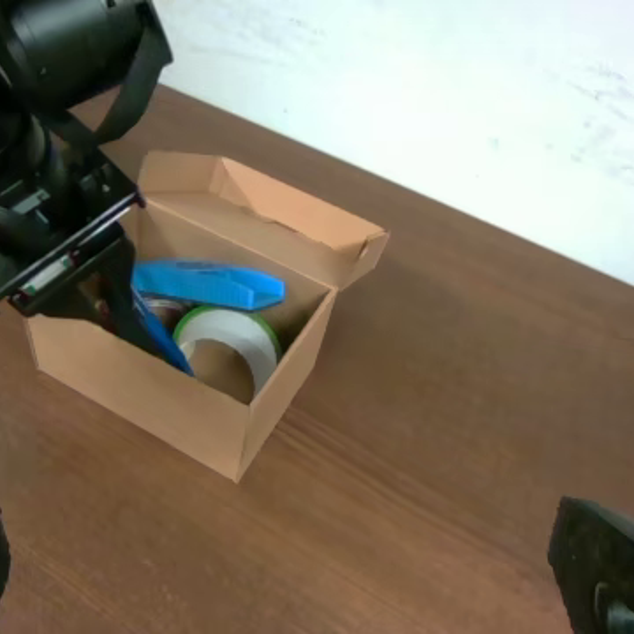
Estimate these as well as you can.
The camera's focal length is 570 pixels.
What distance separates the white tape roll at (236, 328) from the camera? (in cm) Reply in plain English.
The distance from the camera to the white tape roll at (236, 328) is 45.9 cm.
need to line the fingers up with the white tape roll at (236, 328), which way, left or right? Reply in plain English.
The white tape roll at (236, 328) is positioned to the gripper's left.
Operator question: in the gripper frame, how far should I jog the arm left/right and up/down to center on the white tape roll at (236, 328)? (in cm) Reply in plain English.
Aligning the claw with the white tape roll at (236, 328) in gripper coordinates takes 4.0 cm to the left and 12.9 cm down.
